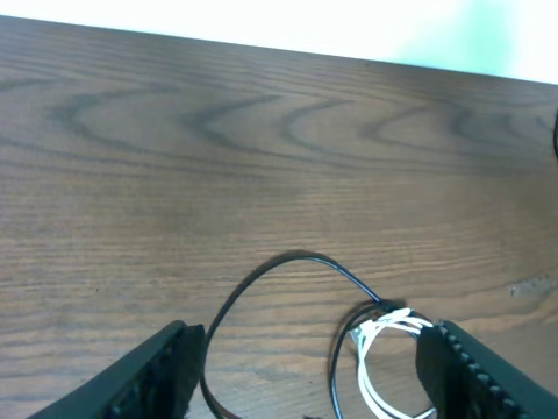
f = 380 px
Could you estimate how far the point at <158, 274> is from the camera?
Answer:
about 0.332 m
distance from camera to the point at <384, 298>?
Answer:
about 0.379 m
I'm trying to tell which is farther from the camera, the point at <501, 402> or the point at <378, 121>.
Answer:
the point at <378, 121>
Measure how far the point at <54, 141> and the point at <501, 402> are from each other.
Answer:
about 0.378 m
